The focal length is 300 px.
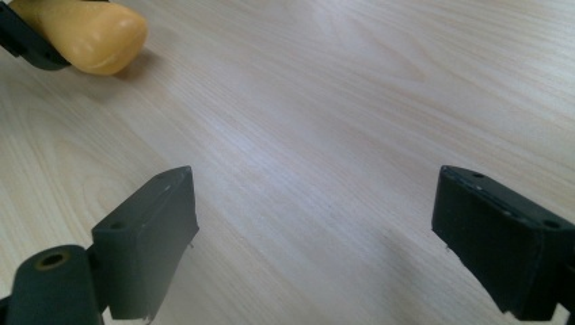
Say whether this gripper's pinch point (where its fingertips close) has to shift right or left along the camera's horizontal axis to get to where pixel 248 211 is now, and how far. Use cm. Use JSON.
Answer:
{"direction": "left", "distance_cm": 2.8}

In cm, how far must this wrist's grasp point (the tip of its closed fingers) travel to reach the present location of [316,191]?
3.7

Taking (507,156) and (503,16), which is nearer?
(507,156)

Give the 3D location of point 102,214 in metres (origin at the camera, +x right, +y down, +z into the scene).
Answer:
(-0.096, 0.027, 0.152)

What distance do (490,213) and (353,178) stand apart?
0.256 ft

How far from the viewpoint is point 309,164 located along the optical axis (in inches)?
6.11

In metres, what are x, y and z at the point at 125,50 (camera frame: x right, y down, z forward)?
(-0.096, -0.066, 0.173)

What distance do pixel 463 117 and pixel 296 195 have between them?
0.333 ft

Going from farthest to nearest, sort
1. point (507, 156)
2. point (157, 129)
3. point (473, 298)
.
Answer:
point (157, 129), point (507, 156), point (473, 298)

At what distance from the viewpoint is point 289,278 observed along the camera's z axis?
13.0 cm

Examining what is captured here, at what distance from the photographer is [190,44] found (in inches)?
8.19

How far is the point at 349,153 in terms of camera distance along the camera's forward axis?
0.513ft

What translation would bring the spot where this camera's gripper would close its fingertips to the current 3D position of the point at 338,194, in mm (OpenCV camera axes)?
(17, 9, 34)

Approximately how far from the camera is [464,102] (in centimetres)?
16.5

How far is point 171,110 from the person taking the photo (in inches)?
7.11

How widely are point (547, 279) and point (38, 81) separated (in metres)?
0.283

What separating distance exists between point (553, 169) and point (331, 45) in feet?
0.457

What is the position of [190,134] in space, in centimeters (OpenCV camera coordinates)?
(-5.6, -1.6, 17.1)

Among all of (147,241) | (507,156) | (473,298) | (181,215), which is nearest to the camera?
(147,241)

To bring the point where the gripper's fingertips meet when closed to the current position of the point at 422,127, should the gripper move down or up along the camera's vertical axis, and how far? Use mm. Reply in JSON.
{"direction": "up", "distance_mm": 25}

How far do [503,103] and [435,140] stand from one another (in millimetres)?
47

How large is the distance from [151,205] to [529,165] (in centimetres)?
17.0

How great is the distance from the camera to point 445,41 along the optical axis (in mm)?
187

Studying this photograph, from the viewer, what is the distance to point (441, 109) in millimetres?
164

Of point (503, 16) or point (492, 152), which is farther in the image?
point (503, 16)

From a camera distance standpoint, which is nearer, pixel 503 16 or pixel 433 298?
pixel 433 298

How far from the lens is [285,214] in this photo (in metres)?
0.144
